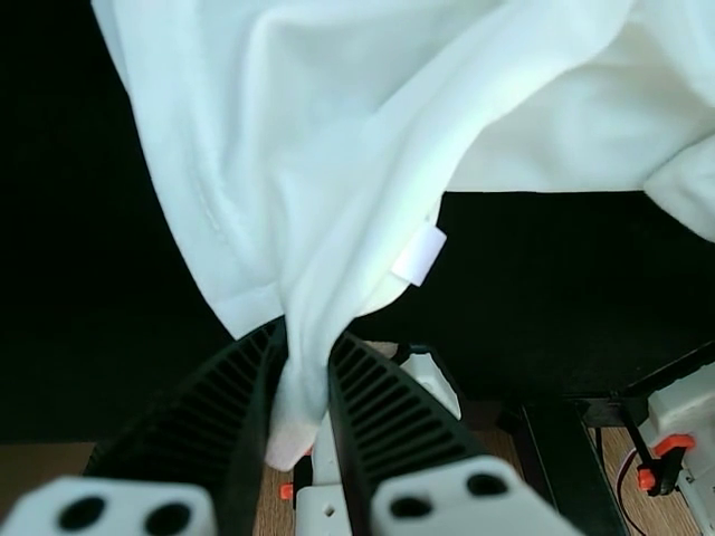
> Please report the distance between the lens and the spot at (631, 329).
A: 243 mm B: 451 mm
A
> Is it the spot at (463, 434) or the spot at (457, 309) that's closer to the camera?
A: the spot at (457, 309) B: the spot at (463, 434)
B
> Tell me the distance from the viewpoint to the spot at (491, 308).
A: 101 mm B: 223 mm C: 150 mm
B
> Taking depth into account, what's the distance between the spot at (463, 434) and the spot at (631, 329)?
A: 89 mm B: 191 mm
B
> Report the point-to-point distance between the spot at (457, 309) and the spot at (491, 308). (Unit: millimeters)
16 mm.
> What's the depth to the spot at (488, 296)?
A: 356 mm B: 218 mm
B
> Could you check if the spot at (492, 337) is closer to the camera than 530 mm?
A: No B: Yes
B
> Tell me the distance from the viewpoint to the spot at (580, 364).
A: 370 mm B: 119 mm C: 174 mm D: 254 mm
D
